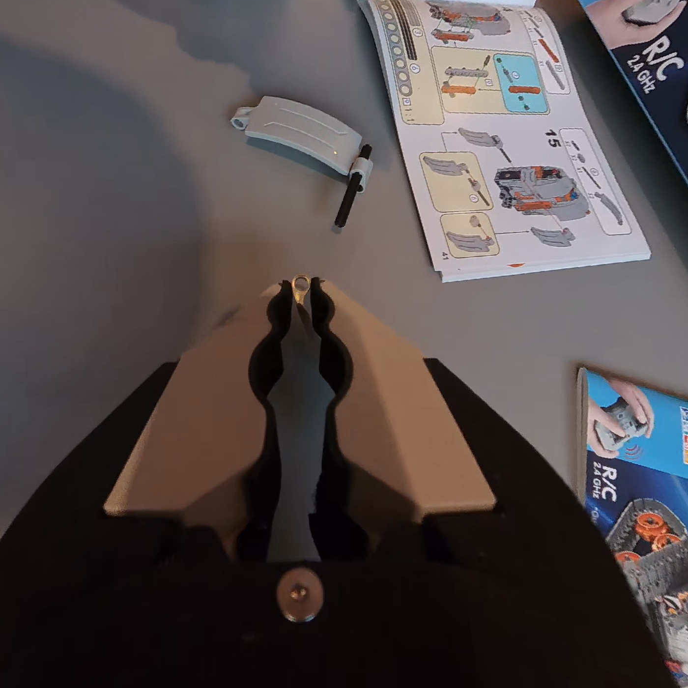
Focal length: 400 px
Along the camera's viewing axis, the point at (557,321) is 200 millimetres out.
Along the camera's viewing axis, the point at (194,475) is 68 millimetres out.
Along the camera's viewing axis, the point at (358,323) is 110 millimetres out.
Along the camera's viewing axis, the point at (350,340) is 103 millimetres out.
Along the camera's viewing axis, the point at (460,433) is 81 millimetres out.
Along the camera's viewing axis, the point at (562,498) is 71 millimetres out.
